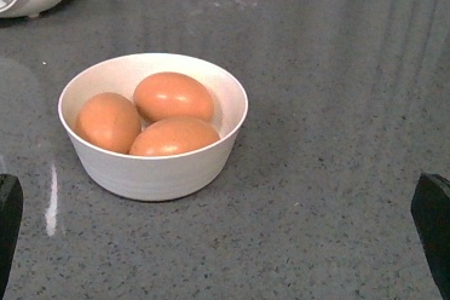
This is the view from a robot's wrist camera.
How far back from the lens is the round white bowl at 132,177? 27.1 centimetres
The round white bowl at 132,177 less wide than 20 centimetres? yes
